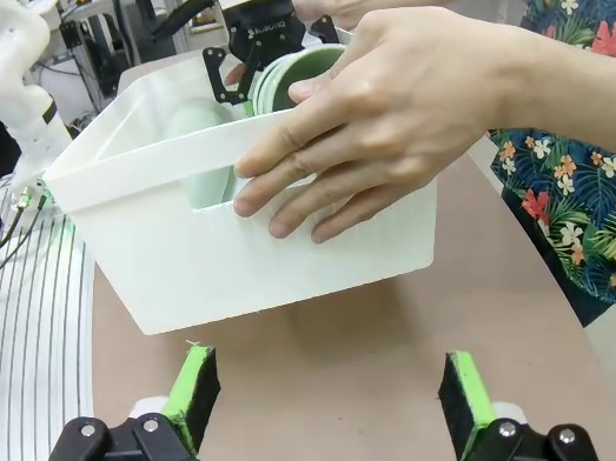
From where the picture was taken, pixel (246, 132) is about 253 millimetres away.
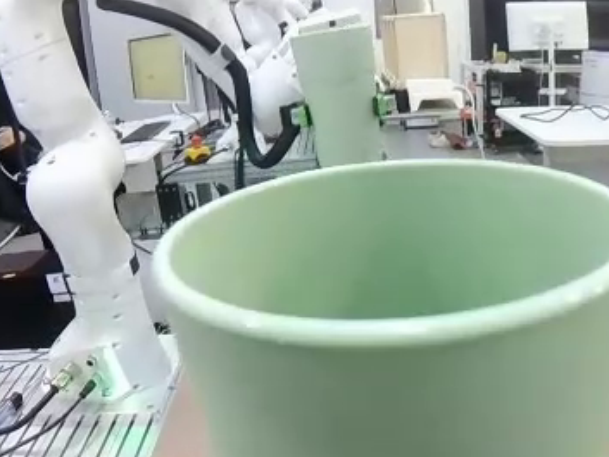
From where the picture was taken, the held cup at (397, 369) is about 61 millimetres away.
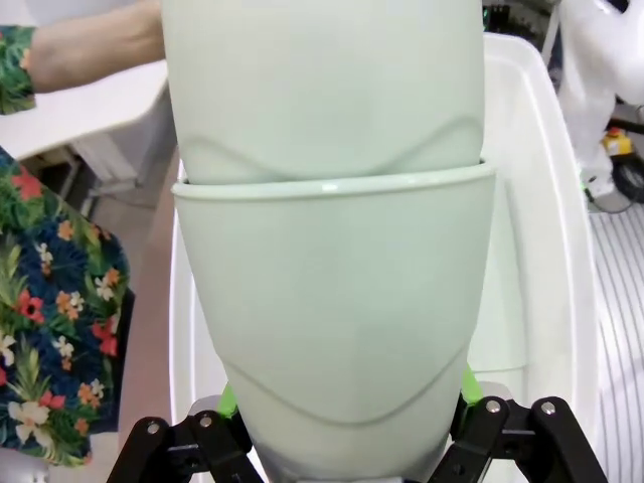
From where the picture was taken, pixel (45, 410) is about 353 millimetres away.
